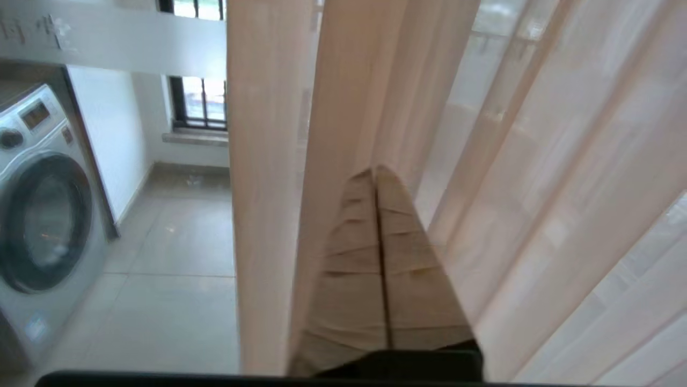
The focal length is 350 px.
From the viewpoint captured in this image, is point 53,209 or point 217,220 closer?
point 53,209

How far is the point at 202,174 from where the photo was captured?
1.870m

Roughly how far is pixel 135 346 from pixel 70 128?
0.789m

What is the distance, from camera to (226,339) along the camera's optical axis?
129.1 centimetres

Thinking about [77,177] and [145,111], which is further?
[145,111]

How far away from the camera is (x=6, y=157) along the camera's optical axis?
90.9 centimetres

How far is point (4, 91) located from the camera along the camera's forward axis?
3.114 ft

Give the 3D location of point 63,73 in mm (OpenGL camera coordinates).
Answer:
(-922, 416, -1108)

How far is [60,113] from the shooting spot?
1090mm

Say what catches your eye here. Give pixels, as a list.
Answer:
- sheer [536,188]

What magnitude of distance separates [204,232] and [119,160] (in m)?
0.472

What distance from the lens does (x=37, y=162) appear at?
39.35 inches

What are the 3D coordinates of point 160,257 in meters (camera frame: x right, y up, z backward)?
(-0.810, -0.248, -1.499)

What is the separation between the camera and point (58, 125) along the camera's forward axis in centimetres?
108.5

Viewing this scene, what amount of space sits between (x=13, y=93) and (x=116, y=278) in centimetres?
76.4

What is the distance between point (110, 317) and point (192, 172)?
0.825 meters

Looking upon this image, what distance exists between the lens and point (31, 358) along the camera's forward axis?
3.647 feet
